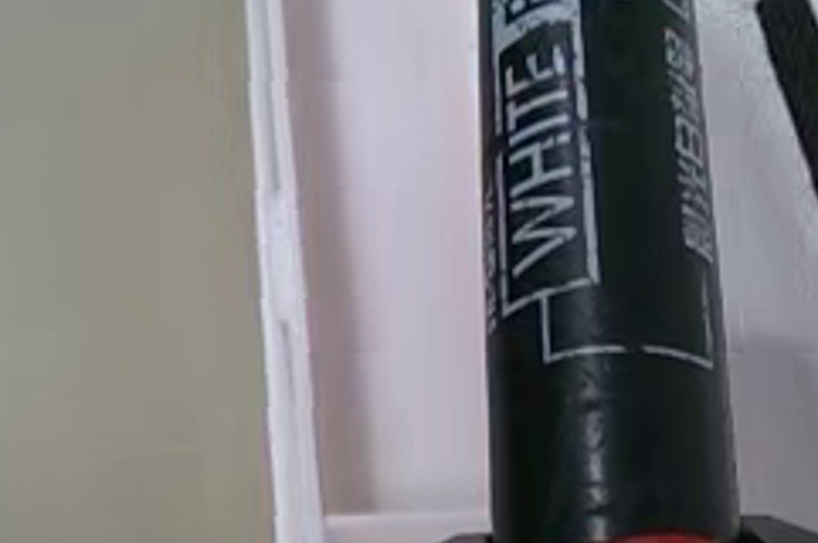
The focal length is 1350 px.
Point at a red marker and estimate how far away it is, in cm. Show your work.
Position in the image: (616, 520)
Edges: (490, 386), (724, 371)
Span in pixels = sqrt((724 - 490)**2 + (386 - 371)**2) = 234 px
True span ~ 1.7 cm
Depth = focal length * true span / span in pixels = 1350 * 1.7 / 234 = 9.8 cm
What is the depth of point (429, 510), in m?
0.163
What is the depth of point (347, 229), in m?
0.181
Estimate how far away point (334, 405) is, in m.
0.167
